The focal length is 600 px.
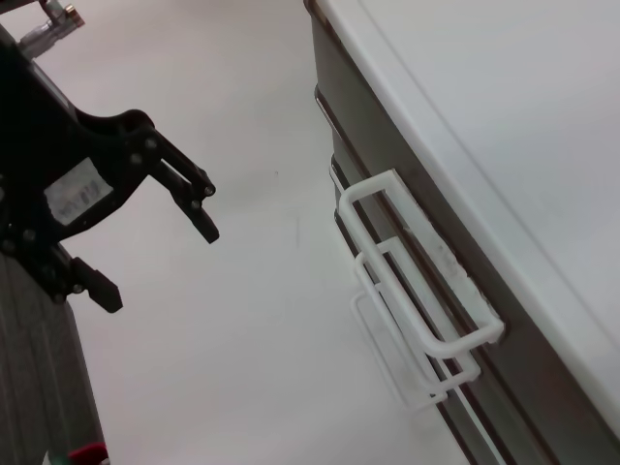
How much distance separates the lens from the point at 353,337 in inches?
19.87

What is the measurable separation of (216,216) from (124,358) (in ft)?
0.495

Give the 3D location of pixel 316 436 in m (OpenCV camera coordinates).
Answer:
(0.018, 0.167, 0.482)

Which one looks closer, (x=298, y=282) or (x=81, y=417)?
(x=298, y=282)

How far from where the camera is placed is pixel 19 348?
4.284ft

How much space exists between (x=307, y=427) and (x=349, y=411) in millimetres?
36

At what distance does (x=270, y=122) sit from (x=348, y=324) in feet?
0.720

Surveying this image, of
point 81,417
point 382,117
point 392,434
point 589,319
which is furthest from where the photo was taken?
point 81,417

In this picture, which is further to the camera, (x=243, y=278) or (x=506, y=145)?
(x=243, y=278)

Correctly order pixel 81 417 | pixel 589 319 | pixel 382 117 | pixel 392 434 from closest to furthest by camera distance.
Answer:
pixel 589 319
pixel 382 117
pixel 392 434
pixel 81 417

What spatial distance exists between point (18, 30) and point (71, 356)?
0.775m

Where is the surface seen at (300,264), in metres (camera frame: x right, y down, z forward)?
(0.006, 0.034, 0.536)

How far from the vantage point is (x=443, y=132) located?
25.4 centimetres

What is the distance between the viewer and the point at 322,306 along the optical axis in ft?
1.698

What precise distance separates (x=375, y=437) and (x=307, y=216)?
19.9 cm

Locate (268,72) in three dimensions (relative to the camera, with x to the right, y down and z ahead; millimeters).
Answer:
(-26, -161, 626)

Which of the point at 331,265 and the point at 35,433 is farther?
the point at 35,433

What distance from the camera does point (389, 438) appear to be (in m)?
0.477

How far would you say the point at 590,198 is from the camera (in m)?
0.239

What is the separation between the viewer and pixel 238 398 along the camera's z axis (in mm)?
500

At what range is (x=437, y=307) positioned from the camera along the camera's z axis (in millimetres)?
315

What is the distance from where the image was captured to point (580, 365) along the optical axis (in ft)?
0.693

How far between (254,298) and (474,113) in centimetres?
31.3
